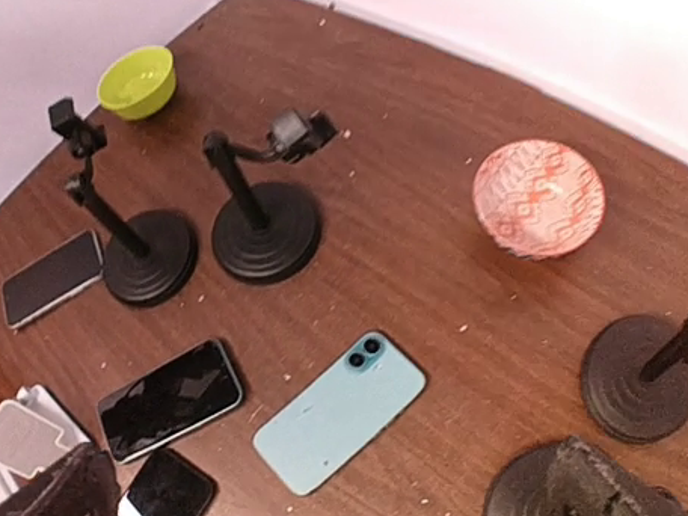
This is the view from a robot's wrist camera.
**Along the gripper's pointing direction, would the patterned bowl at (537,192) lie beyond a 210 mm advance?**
Yep

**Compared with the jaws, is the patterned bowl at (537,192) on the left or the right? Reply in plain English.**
For alignment with the patterned bowl at (537,192), the direction of travel is right.

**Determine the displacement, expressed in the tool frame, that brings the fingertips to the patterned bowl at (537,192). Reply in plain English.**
Using the gripper's own axes, the move from the fingertips to the patterned bowl at (537,192) is 204 mm right, 90 mm down and 367 mm forward.

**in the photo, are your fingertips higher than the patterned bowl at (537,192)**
Nope.

